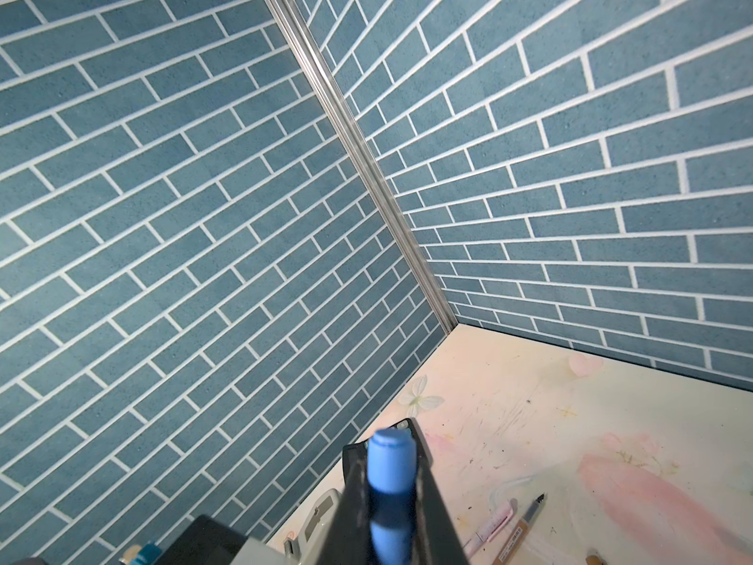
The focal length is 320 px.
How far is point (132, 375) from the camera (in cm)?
51.3
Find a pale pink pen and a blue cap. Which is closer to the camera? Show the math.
Pale pink pen: at (496, 522), depth ~ 42.1 cm
Blue cap: at (393, 446), depth ~ 8.0 cm
Depths: 8.0 < 42.1
Answer: blue cap
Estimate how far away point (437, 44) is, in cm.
42.5
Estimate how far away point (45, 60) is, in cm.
43.2
